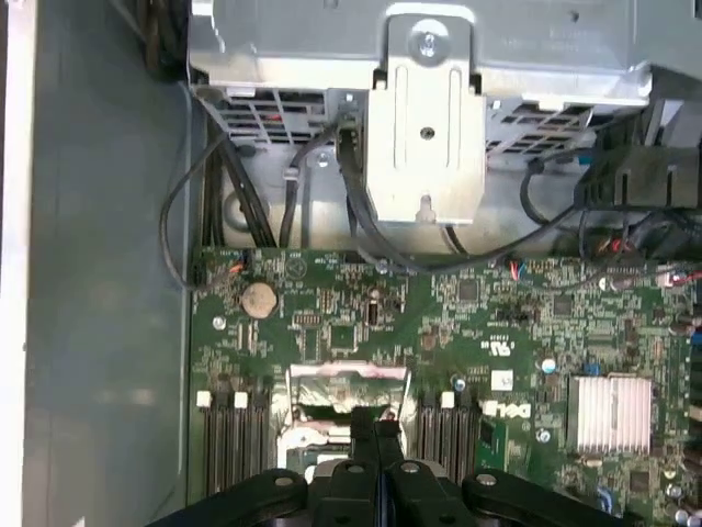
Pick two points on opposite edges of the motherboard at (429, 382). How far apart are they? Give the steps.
True span ≈ 30.3 cm
Edge pixels: (190, 370), (689, 396)
Span in the image = sqrt((689 - 190)^2 + (396 - 370)^2) = 500 px
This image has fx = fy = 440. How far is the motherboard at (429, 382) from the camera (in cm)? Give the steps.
Depth = focal length * true span / span in the image = 440 * 30.3 / 500 = 26.7 cm
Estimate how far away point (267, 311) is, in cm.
25.0
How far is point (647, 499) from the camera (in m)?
0.263
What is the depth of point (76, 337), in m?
0.142
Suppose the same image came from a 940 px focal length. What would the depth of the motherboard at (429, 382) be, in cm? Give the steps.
Depth = focal length * true span / span in the image = 940 * 30.3 / 500 = 57.0 cm
